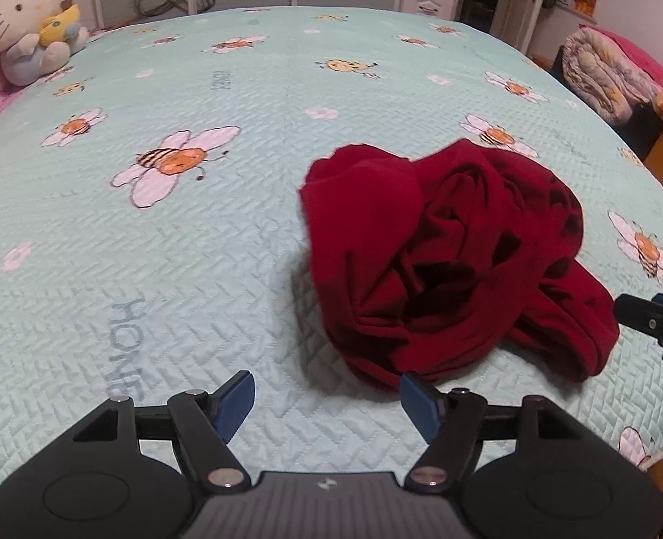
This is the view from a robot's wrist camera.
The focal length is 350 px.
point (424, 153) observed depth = 47 cm
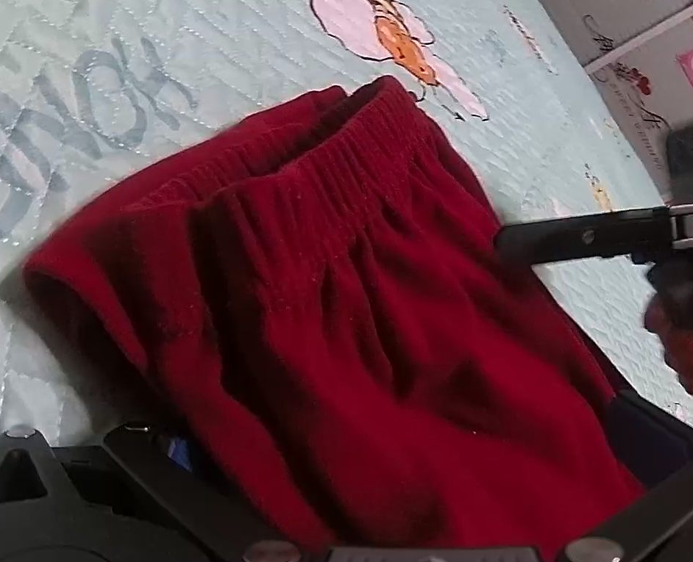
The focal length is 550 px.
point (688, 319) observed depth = 26 cm
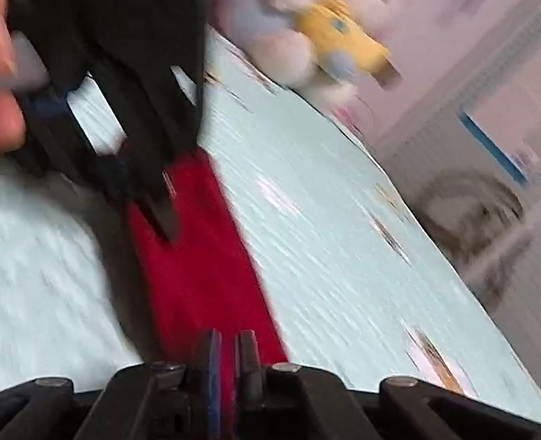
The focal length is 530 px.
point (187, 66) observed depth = 15 cm
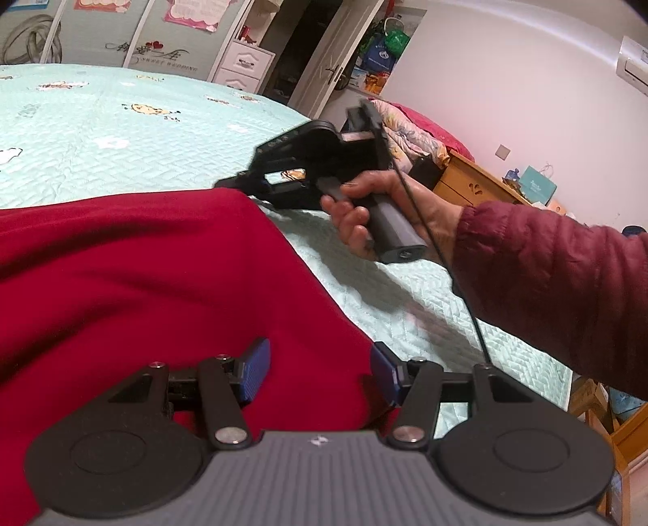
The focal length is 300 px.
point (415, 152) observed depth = 148 cm
